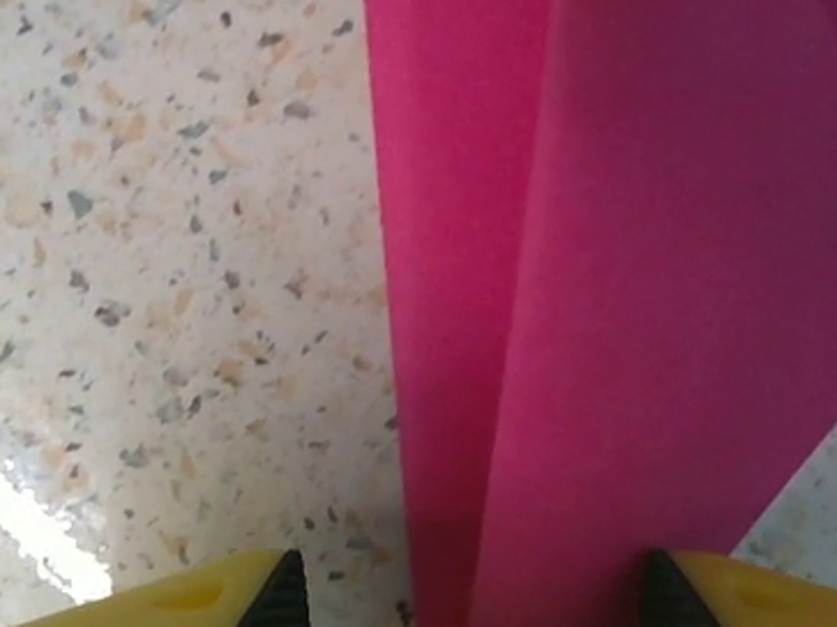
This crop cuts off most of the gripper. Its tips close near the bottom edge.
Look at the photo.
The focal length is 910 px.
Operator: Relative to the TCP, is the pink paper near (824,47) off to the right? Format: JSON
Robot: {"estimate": true}
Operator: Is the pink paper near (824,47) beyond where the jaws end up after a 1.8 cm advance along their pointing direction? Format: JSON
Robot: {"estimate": true}
